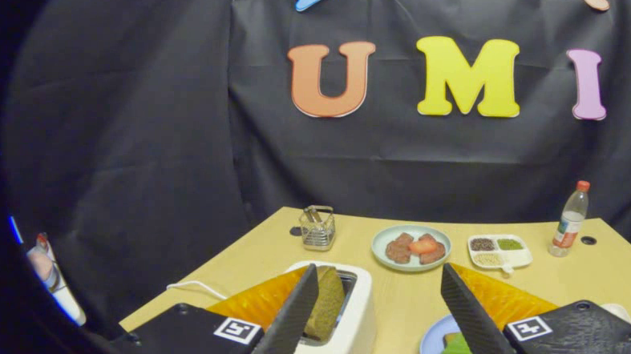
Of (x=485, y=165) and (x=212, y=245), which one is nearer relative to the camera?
(x=485, y=165)

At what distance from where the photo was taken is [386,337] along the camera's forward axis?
0.34 meters

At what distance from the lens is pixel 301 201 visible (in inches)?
39.72

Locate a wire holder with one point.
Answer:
(317,227)

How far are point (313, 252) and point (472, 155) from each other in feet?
1.99

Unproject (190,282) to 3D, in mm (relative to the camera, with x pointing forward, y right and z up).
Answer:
(464, -290, -259)

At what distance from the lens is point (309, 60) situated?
837 millimetres

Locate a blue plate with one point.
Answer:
(432, 349)

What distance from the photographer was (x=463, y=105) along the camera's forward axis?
70.2 cm

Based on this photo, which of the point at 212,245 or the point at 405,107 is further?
the point at 212,245

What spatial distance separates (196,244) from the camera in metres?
0.85

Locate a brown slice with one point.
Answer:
[327, 302]

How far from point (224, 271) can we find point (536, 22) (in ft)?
4.24

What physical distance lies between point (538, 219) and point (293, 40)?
48.47 inches

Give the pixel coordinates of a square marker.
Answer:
(237, 330)

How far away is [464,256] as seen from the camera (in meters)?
0.53

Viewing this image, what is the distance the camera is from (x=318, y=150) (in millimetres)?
912

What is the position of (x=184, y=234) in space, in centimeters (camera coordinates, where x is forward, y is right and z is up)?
(81.0, -48.3, -23.6)

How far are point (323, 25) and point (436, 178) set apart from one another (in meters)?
0.76

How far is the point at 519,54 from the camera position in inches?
21.97

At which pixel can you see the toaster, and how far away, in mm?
(334, 341), 210 mm

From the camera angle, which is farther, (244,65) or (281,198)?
(281,198)

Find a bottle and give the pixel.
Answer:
[570, 221]
